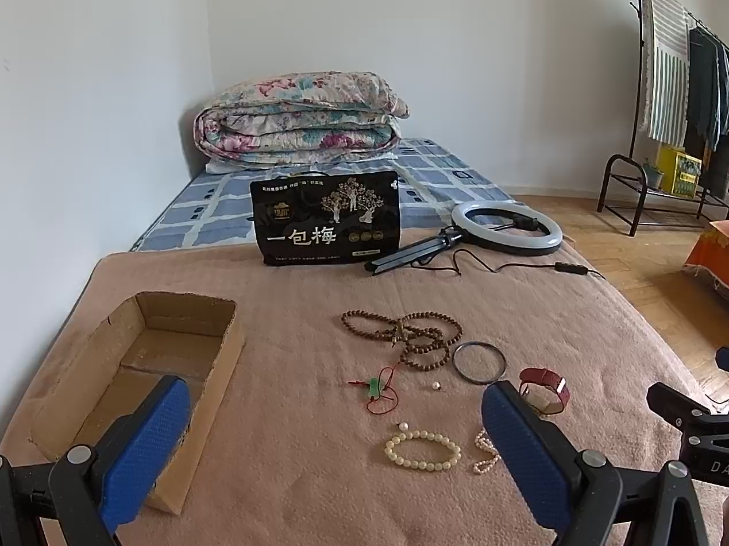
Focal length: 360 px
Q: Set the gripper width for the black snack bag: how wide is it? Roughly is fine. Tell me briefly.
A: 15 cm or so.
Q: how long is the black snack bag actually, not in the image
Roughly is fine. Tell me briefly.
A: Roughly 24 cm at its longest.
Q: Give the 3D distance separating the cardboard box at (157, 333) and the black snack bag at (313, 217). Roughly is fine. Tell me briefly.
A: 30 cm
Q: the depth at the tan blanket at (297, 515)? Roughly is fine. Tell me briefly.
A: Depth: 26 cm.
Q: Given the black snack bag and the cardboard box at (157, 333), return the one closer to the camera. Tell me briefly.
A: The nearer one is the cardboard box.
